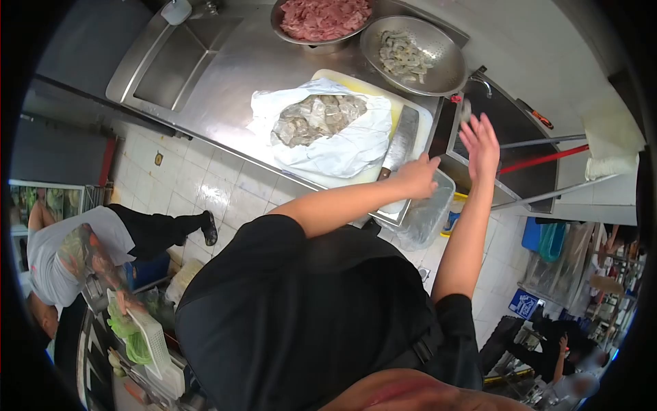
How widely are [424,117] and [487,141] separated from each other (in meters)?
0.275

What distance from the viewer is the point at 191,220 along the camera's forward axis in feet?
3.932

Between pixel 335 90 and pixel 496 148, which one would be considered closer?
pixel 496 148

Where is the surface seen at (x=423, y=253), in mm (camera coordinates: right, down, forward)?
(668, 403, 1395)

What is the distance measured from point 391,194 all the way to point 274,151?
32.6 cm

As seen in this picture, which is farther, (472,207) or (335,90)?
(335,90)

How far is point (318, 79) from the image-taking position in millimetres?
542

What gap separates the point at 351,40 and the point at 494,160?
605 millimetres

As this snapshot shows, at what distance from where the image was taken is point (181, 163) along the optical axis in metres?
1.470

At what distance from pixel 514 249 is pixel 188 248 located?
293.4cm

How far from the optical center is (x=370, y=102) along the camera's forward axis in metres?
0.527

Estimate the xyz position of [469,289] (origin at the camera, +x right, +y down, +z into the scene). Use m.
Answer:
(0.271, 0.180, 0.321)

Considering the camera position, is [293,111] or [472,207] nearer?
[472,207]

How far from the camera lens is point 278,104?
20.70 inches

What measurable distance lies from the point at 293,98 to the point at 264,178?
100.9cm

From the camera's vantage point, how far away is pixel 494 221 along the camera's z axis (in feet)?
4.664

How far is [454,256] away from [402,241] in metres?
0.599

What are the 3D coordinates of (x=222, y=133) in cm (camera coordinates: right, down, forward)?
(-36.0, -21.2, 60.5)

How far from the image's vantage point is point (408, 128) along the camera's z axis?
1.819 feet

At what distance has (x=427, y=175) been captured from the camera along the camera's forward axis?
43.6 centimetres

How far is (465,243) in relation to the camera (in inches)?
13.52
